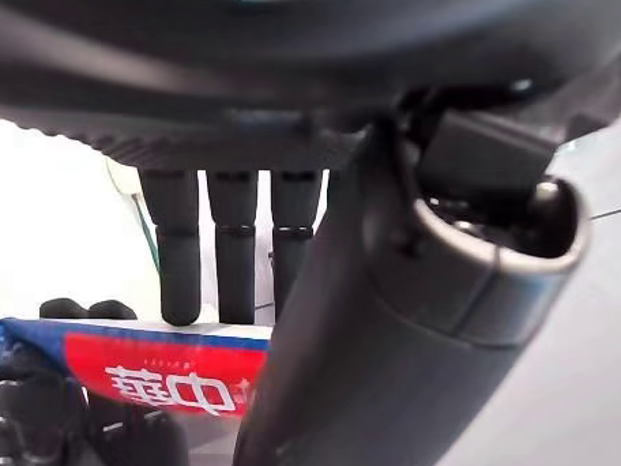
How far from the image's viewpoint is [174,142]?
63 millimetres

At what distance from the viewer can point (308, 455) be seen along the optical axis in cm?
7.6

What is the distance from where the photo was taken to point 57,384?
142mm

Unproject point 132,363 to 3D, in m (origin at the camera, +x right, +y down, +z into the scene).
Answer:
(-0.062, 0.046, 0.135)

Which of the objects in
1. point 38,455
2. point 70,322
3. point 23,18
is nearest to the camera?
point 23,18

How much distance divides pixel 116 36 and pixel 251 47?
16 mm

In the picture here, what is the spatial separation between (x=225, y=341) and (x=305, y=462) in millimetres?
60

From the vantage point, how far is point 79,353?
0.470 ft

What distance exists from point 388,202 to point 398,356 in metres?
0.023

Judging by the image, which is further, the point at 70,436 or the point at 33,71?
the point at 70,436

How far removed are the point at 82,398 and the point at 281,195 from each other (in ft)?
0.372

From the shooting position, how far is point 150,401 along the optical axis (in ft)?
0.455

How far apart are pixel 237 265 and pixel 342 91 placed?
3.80 inches

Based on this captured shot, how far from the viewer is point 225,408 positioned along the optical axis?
0.128 meters

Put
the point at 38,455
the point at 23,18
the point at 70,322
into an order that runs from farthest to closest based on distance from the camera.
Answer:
1. the point at 70,322
2. the point at 38,455
3. the point at 23,18

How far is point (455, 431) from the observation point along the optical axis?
0.226ft

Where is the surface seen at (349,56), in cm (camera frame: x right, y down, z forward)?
(0.4, -2.0, 4.9)

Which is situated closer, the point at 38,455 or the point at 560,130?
the point at 560,130

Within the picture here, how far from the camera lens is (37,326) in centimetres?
14.9

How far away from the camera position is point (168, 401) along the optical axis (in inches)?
5.36

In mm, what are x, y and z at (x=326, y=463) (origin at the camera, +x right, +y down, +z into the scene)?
(3, 45, 75)

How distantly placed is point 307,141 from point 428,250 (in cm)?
2.4

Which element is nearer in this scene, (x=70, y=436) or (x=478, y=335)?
(x=478, y=335)
